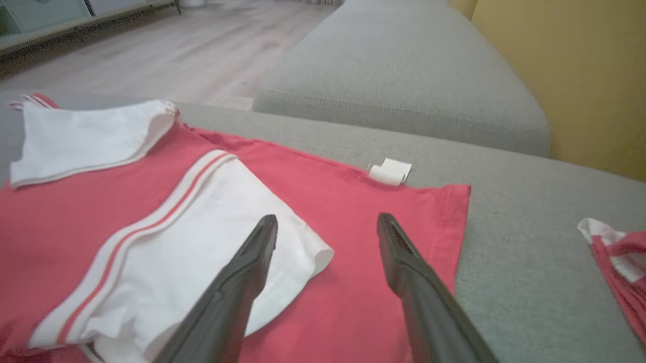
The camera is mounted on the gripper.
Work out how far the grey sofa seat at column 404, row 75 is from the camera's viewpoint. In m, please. 0.441 m
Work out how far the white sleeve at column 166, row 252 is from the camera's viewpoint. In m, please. 0.140 m
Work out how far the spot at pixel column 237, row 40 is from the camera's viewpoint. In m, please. 1.739 m
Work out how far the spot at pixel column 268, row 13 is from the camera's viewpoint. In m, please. 2.400 m
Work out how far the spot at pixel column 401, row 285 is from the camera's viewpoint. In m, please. 0.079 m
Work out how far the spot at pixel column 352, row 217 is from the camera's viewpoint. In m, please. 0.176 m
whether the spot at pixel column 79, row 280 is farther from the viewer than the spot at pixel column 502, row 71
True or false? false
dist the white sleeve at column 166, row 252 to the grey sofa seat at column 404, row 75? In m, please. 0.458 m
